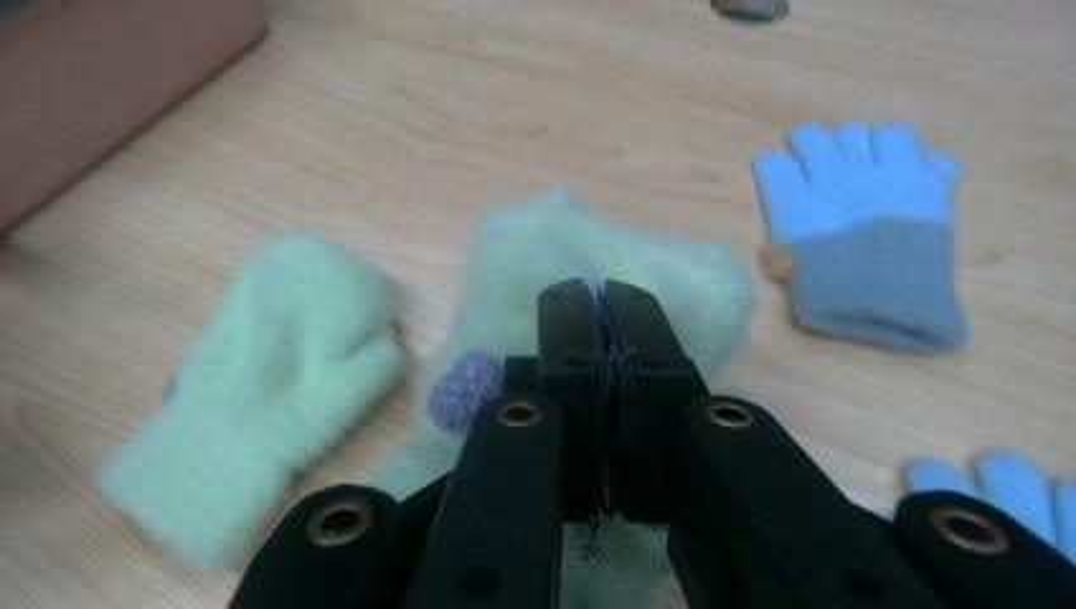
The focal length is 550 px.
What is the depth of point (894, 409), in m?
0.194
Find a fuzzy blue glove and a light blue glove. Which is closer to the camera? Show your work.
Fuzzy blue glove: at (856, 189), depth ≈ 24.2 cm
Light blue glove: at (1013, 480), depth ≈ 17.2 cm
Compare the depths: 17.2 < 24.2
Closer: light blue glove
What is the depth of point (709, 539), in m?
0.068
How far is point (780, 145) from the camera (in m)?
0.275
